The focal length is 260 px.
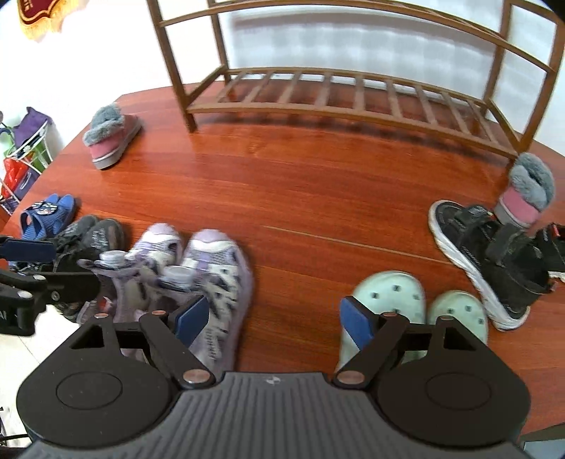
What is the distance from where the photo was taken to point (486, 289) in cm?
22.9

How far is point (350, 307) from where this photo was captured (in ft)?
0.367

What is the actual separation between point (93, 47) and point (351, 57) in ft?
2.963

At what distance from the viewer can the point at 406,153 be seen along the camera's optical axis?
40.0cm

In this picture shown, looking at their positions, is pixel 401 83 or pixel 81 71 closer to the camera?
pixel 401 83

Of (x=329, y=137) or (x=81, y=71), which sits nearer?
(x=329, y=137)

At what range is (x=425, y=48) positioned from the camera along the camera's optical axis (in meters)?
0.411

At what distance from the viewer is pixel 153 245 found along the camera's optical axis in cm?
29.0

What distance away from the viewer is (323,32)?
1.548ft

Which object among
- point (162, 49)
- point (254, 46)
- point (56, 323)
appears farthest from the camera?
point (254, 46)

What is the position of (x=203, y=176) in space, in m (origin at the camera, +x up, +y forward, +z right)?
(0.100, 0.413, -0.118)

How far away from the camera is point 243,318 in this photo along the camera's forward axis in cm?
27.4

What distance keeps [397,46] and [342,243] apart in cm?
50.8

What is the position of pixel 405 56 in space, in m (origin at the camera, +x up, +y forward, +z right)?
(0.424, 0.450, 0.307)

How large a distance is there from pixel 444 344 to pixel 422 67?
65.3cm

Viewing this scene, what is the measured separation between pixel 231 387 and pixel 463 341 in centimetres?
7.3

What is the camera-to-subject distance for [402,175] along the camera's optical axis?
0.371 metres

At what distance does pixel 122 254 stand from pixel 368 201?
318mm

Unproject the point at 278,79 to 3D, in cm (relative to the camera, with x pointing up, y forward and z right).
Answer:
(42.3, 61.5, 0.9)

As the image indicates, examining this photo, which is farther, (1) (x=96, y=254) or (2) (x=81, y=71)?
(2) (x=81, y=71)

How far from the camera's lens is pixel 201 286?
0.234 m

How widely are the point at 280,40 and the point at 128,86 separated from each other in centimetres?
60.2

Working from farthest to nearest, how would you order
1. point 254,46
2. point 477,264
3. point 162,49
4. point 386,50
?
point 254,46, point 386,50, point 162,49, point 477,264
